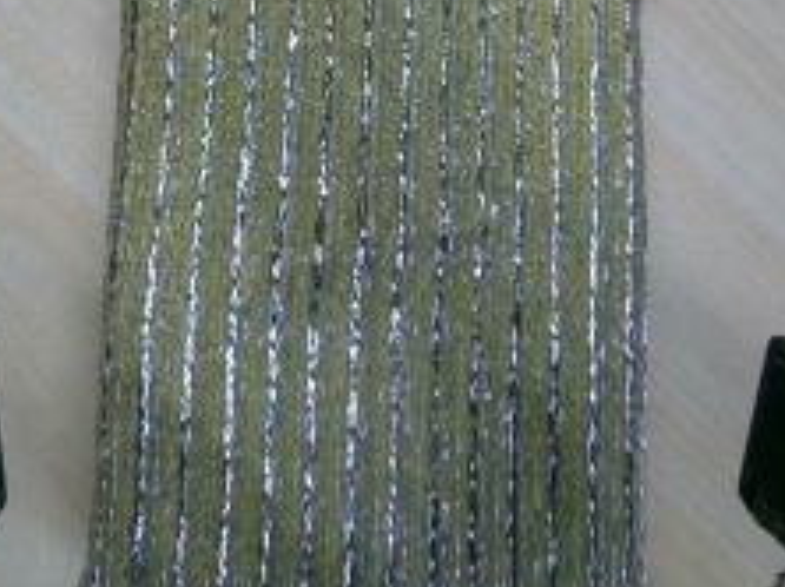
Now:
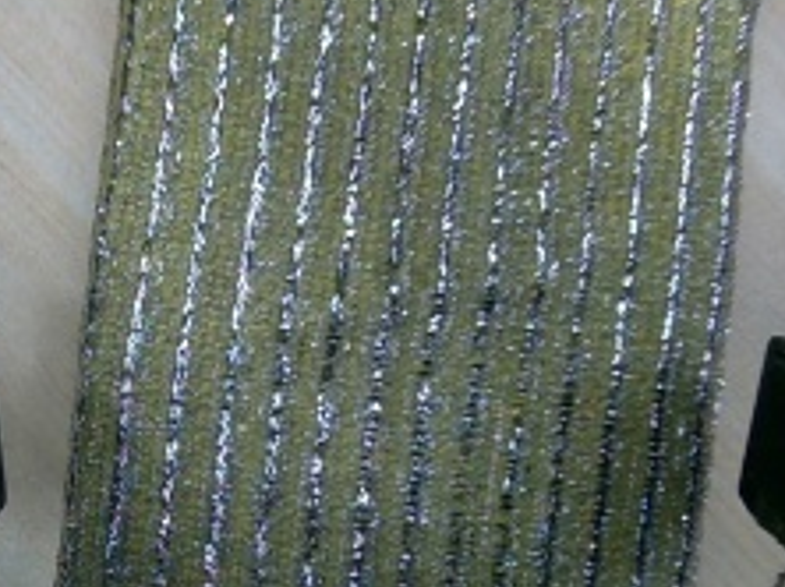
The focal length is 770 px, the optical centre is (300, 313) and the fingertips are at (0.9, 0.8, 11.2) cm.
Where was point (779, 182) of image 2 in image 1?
[678, 141]
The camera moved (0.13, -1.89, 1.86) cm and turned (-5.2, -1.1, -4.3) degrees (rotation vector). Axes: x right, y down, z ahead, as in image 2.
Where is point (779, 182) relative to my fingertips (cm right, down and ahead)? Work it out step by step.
In image 1: (678, 141)
Lens distortion: small
With the camera's turn undone = (678, 141) rotated by (5.2, 1.1, 4.3) degrees = (721, 95)
Shift in y = 95 - 182 = -87 px
Pixels from centre = 95 - 313 = -218 px
Depth = (focal length × move down - pixels from centre × move ahead) / shift = (770 × (-1.89) - (-218) × 1.86) / (-87) = (-1455.3 - (-405.48)) / (-87) = -1049.82 / (-87) = 12.1 cm
Right of the camera = (x - centre x) × depth / focal length = (779 - 300) × 12.1 / 770 = 7.5 cm
Down from the camera = (y - centre y) × depth / focal length = (182 - 313) × 12.1 / 770 = -2.1 cm
From the fingertips = (right, down, depth) - fingertips = (7.5, -2.1, 12.1) - (0.9, 0.8, 11.2) = (6.6, -2.9, 0.9) cm
Is that point where the fingertips would close? no
